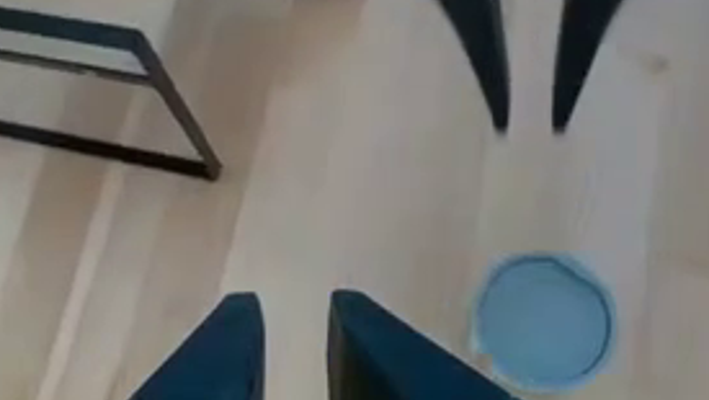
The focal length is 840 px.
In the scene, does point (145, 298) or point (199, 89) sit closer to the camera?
point (145, 298)

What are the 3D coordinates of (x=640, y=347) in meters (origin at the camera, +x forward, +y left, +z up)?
(0.489, -0.153, -0.080)

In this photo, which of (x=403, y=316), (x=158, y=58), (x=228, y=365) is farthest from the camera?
(x=403, y=316)

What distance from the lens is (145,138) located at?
0.541m

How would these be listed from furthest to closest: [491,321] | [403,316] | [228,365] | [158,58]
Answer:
1. [403,316]
2. [491,321]
3. [158,58]
4. [228,365]

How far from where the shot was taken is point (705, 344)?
0.488m

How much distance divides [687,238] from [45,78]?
0.417 meters

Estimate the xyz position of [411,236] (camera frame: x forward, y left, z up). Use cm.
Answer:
(51.3, -3.1, -2.1)

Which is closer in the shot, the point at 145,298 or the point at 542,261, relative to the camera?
the point at 542,261

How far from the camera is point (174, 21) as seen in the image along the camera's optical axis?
0.404 metres

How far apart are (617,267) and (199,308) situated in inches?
9.54

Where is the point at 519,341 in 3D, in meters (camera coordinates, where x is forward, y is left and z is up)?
(0.418, -0.076, -0.067)

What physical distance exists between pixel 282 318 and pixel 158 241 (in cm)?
9.4

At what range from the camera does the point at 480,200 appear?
20.38 inches

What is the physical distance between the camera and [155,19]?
0.399 meters

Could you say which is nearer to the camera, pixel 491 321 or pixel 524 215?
pixel 491 321

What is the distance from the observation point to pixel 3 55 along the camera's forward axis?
1.302 ft

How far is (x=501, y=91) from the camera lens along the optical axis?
0.305 m

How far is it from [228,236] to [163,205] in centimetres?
4.8

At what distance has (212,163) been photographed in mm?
515

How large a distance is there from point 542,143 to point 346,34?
14.1 cm

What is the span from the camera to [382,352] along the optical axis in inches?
3.49

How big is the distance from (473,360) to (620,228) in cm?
11.3
